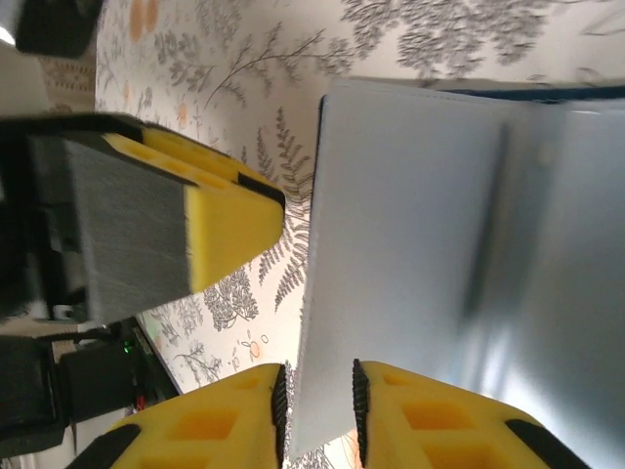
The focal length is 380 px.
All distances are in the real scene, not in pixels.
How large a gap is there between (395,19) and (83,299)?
0.478ft

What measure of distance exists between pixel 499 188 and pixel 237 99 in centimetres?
15.7

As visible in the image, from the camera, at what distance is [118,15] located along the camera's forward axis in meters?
0.373

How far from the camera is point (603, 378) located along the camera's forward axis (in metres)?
0.094

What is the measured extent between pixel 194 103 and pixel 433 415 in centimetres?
24.6

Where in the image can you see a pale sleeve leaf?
(410, 225)

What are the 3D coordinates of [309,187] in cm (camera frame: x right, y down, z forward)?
(-0.3, -2.1, 17.4)

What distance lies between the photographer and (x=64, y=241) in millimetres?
117

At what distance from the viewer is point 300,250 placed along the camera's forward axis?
182 mm

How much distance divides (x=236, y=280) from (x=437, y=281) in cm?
14.4

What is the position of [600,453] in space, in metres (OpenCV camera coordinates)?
(0.072, 0.055, 0.095)

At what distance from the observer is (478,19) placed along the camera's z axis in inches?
4.42

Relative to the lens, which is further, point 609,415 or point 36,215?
point 36,215

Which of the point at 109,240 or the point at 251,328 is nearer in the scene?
the point at 109,240

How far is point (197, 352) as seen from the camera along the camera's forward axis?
279mm

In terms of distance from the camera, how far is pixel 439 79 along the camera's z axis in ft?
0.402

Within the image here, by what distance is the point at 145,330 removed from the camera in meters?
0.371

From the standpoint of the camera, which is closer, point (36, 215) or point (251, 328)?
point (36, 215)
